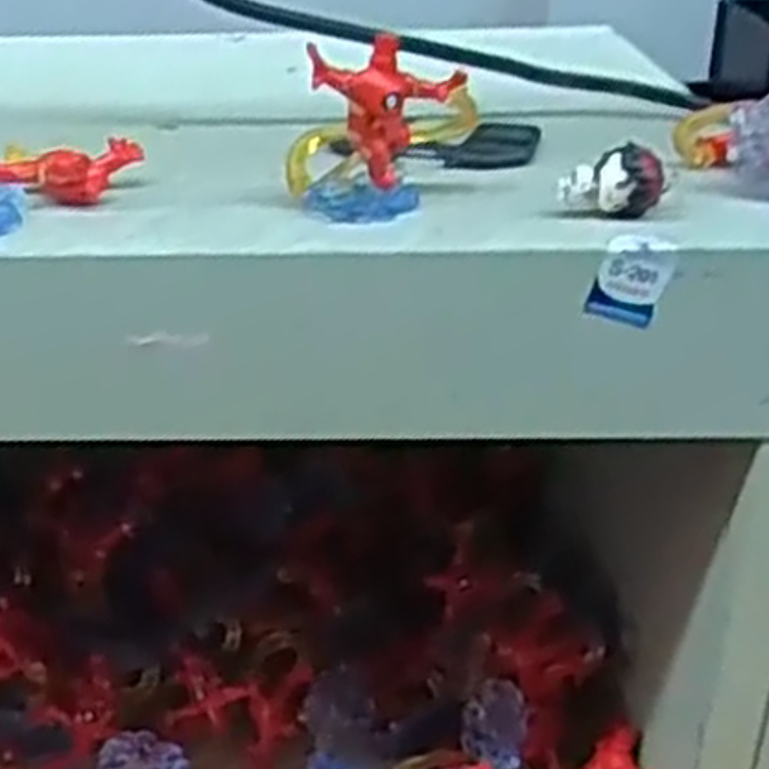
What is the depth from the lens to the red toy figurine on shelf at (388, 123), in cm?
38.6
